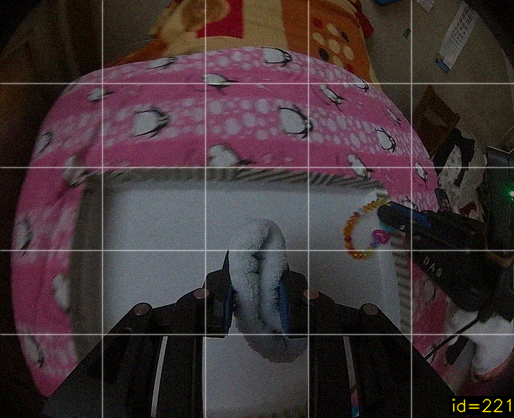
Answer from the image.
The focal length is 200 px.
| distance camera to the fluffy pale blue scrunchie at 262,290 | 4 in |
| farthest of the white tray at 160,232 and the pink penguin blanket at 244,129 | the pink penguin blanket |
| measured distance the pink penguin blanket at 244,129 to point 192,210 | 5 in |
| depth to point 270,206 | 8 in |
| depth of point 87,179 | 5 in |
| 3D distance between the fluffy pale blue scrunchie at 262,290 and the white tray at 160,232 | 5 in |
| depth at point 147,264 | 6 in |
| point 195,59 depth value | 9 in |
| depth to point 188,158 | 8 in |
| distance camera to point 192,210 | 7 in |
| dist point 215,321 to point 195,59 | 13 in |
